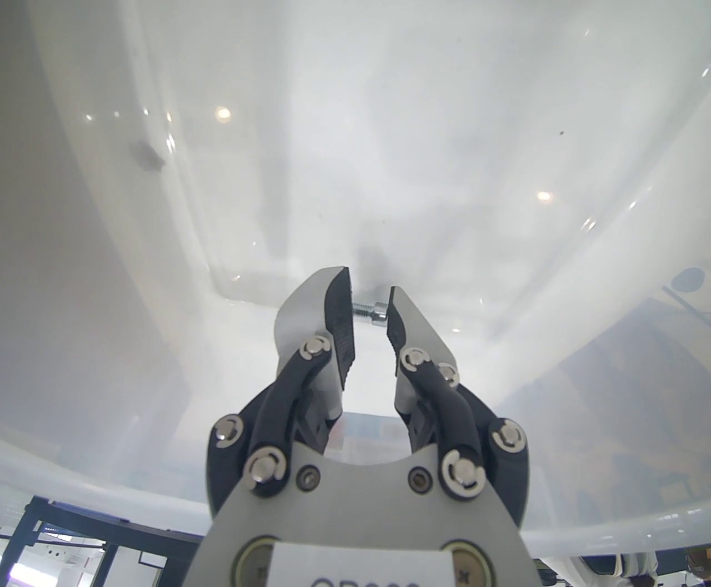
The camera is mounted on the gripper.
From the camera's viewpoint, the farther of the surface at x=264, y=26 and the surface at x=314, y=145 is the surface at x=314, y=145.
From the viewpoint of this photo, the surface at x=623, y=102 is 8.3 centimeters away.
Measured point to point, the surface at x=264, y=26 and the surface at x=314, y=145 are 4.0 centimeters apart.
